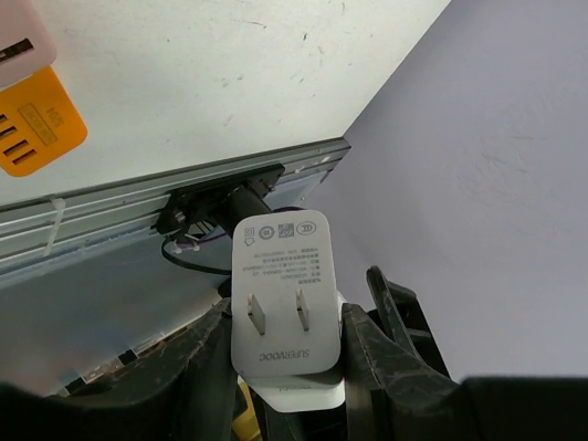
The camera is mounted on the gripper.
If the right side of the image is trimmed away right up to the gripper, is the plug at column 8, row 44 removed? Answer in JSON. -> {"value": "no"}
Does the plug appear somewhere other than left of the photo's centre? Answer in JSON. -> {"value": "no"}
